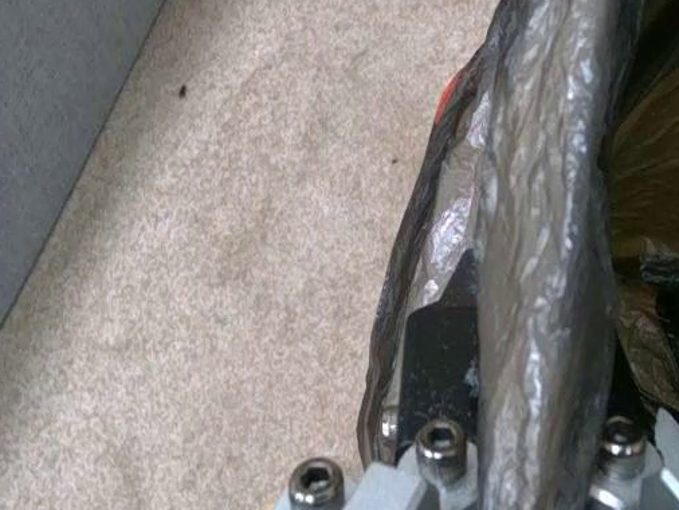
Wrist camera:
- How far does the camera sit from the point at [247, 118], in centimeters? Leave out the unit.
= 73
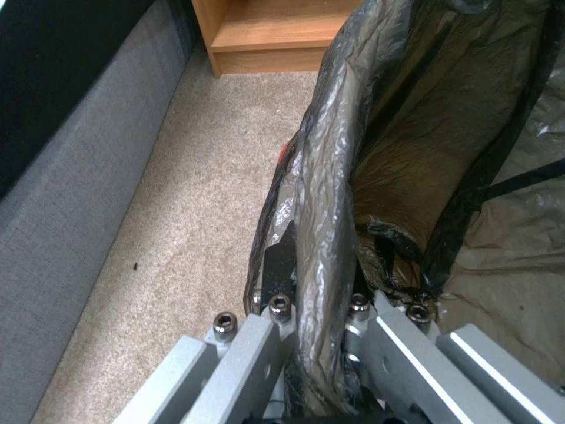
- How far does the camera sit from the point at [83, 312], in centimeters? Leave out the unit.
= 58
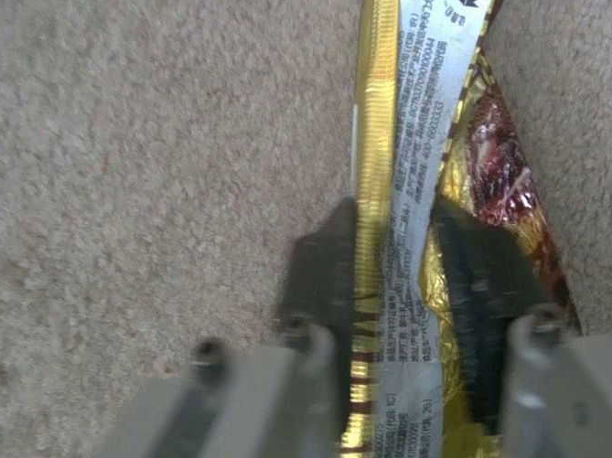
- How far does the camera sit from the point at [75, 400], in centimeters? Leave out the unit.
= 15
